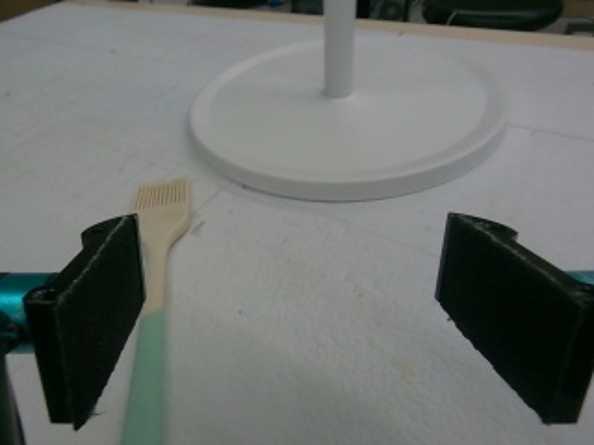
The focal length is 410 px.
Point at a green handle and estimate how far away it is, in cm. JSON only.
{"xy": [143, 421], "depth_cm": 13.7}
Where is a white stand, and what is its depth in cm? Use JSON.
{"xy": [375, 136], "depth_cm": 22.8}
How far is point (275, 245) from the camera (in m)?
0.19
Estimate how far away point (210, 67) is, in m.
0.37
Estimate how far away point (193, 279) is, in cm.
18.3
